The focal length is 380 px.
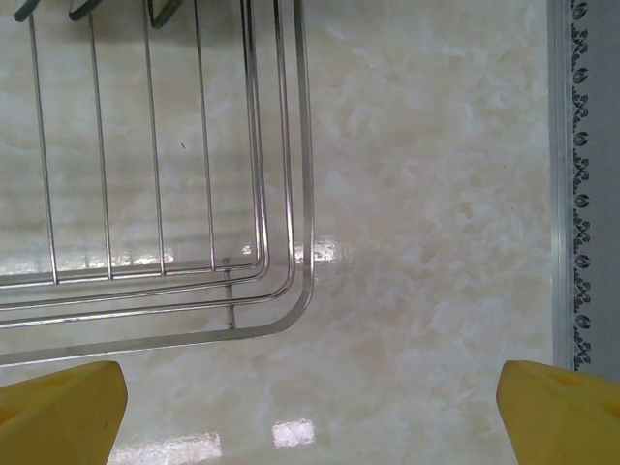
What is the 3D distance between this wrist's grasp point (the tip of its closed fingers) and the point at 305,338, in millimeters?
187

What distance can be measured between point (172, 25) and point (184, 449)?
28.5 centimetres

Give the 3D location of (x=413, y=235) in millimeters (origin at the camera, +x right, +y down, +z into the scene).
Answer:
(79, -1, 291)

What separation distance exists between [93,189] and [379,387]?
245mm

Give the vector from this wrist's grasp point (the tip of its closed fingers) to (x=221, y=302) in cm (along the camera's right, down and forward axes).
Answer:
(-6.1, 1.0, 16.8)

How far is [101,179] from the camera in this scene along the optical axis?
242mm

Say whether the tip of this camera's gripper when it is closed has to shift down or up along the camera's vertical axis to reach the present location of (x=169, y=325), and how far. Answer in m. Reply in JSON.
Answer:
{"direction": "down", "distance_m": 0.025}

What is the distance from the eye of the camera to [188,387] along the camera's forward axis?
0.850ft

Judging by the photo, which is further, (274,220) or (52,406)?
(274,220)

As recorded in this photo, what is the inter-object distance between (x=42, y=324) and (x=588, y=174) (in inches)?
17.86

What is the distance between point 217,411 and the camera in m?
0.264

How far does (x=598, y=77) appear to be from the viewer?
332 millimetres

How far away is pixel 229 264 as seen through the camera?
0.859 feet

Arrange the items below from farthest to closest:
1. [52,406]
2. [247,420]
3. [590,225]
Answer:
[590,225] > [247,420] > [52,406]

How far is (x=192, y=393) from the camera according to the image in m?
0.260

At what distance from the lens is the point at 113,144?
0.798ft

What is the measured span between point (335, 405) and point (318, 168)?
0.175m

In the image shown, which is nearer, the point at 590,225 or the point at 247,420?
the point at 247,420

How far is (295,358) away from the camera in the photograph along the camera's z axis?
27.5 centimetres

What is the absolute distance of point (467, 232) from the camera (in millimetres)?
301

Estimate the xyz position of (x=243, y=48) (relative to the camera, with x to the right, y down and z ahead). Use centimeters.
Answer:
(-4.5, -12.8, 25.8)

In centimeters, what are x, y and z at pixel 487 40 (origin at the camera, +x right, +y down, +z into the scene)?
(14.1, -15.6, 29.9)

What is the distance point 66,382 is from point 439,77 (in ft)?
0.990

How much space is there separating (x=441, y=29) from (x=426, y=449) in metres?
0.328

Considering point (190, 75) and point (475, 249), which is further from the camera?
point (475, 249)

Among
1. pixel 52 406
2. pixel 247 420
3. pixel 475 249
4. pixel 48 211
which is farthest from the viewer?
pixel 475 249

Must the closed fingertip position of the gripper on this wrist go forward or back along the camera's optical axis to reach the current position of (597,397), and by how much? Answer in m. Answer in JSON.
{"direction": "back", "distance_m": 0.022}
